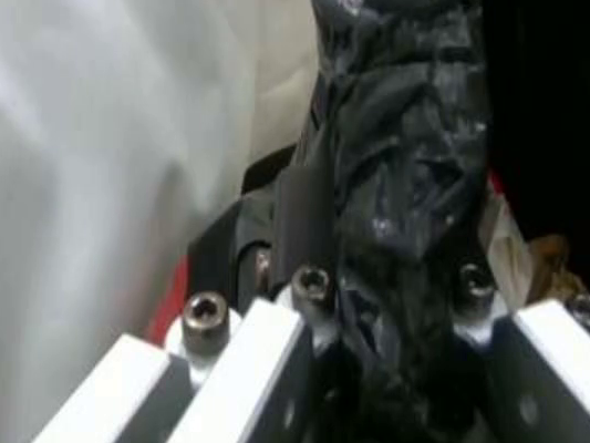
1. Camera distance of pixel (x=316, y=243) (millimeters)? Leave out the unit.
107
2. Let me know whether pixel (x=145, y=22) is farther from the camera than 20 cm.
No
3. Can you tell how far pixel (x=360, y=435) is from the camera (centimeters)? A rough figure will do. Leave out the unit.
10
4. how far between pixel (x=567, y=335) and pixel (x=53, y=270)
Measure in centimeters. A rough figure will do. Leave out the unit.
11
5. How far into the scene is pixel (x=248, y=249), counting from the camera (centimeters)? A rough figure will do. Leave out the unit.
12
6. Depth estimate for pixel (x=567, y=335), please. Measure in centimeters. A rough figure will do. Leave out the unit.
8
